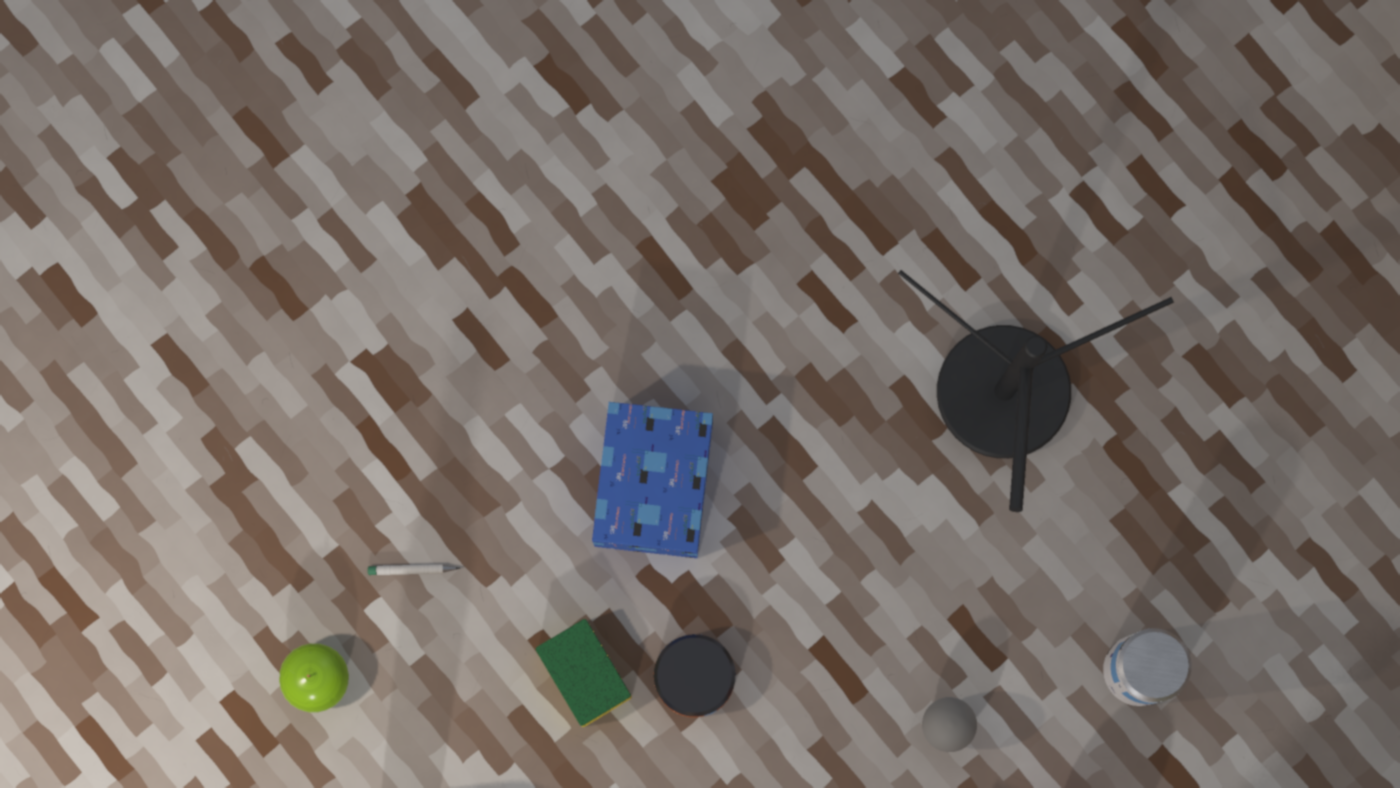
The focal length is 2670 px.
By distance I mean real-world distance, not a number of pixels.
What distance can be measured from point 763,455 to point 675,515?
0.447ft

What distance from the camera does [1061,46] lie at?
9.503 feet

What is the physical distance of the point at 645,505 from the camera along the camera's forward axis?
2750mm

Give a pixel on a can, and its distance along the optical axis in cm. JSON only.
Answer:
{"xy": [694, 675], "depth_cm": 275.8}

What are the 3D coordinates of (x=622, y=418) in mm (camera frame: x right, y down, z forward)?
(-80, 25, 2764)

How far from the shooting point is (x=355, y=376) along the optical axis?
2.84m

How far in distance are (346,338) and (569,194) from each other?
0.28 metres

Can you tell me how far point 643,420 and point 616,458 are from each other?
48 mm

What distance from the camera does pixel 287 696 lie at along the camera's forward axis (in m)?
2.74

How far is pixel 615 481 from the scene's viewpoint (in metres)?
2.75

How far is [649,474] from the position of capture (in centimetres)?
275.5

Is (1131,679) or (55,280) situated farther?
(55,280)

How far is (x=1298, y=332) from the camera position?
2.85m

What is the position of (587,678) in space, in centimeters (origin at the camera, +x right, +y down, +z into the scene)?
(-11.6, 29.3, 275.5)

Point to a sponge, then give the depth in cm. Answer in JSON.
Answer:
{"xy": [583, 673], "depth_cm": 275.6}

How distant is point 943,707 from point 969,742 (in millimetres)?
46

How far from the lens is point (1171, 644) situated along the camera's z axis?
2.69m
